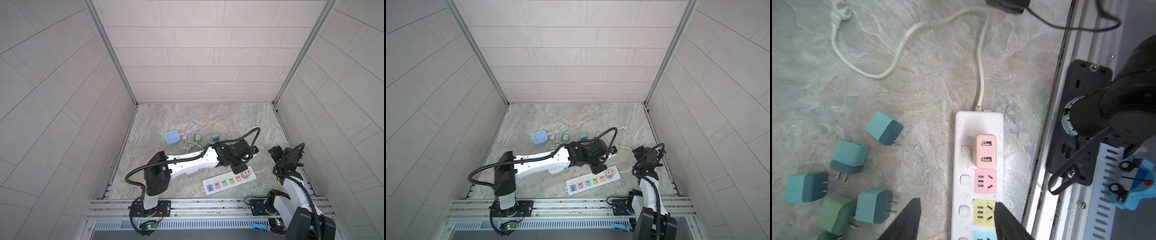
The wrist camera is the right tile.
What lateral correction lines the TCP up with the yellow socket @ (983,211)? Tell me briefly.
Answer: 42 mm to the right, roughly.
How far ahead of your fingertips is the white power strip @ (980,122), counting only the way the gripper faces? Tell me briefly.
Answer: Estimated 136 mm.
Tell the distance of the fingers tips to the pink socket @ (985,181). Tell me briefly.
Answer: Around 124 mm, I'd say.
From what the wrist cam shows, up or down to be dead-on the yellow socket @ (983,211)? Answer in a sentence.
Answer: Nudge it down.
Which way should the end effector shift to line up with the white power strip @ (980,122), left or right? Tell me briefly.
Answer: Right, as far as I can tell.
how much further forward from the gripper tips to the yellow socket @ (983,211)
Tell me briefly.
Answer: About 65 mm, forward only.
